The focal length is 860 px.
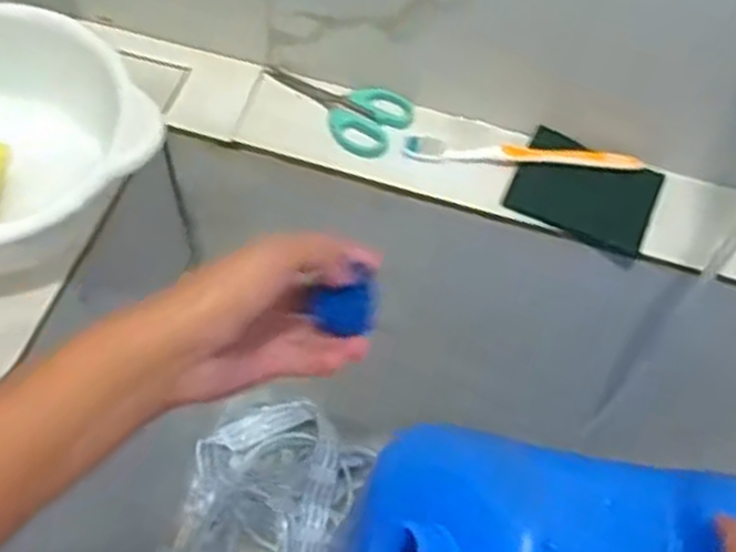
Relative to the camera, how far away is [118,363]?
0.36m

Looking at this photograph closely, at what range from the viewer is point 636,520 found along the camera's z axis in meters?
0.46

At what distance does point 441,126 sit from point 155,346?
14.13 inches

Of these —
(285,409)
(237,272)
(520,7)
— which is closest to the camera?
(237,272)

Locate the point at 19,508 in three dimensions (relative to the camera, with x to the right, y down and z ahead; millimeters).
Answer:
(-136, 91, 337)

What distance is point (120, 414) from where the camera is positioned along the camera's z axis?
0.36m

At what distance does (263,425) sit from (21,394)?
1.946 feet

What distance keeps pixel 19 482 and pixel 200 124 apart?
36.9cm

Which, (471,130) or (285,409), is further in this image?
(285,409)

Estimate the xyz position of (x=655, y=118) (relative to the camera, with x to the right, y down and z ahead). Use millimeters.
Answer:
(216, -119, 650)

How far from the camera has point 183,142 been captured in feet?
2.26

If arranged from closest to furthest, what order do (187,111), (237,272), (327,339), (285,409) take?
(237,272) → (327,339) → (187,111) → (285,409)

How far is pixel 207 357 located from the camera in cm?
38.6

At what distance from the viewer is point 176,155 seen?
693 millimetres

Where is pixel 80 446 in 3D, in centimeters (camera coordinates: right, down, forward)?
(-11.8, 7.0, 35.3)

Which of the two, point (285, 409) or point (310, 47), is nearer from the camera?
point (310, 47)

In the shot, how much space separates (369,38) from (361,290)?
262 millimetres

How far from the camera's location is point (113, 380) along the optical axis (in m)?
0.36

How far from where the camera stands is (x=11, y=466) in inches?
12.95

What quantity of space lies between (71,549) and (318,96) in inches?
18.74

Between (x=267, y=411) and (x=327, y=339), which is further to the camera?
(x=267, y=411)

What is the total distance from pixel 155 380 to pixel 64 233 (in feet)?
0.82

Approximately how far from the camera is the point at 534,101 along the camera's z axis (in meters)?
0.64
